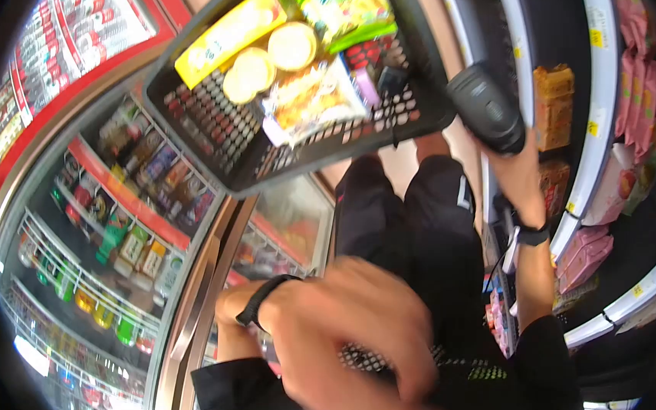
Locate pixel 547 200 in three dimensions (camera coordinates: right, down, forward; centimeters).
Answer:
(71.2, -0.3, 51.6)

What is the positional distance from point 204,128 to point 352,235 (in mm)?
412

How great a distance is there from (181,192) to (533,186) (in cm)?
92.3

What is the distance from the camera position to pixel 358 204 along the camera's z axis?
0.522 meters

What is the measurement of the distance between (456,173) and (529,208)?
339 millimetres

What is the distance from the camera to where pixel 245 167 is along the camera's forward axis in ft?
1.844

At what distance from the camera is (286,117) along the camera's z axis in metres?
0.426

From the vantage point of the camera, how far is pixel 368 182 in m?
0.557

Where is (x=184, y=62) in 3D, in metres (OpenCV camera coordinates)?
(-0.270, -0.256, 0.314)

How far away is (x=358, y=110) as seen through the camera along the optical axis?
15.33 inches

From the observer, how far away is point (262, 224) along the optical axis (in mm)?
1008

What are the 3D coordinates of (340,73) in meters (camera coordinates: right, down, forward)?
(0.018, -0.218, 0.348)

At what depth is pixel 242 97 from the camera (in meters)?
0.439

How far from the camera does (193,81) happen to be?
1.135 feet

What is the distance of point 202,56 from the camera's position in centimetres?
30.7
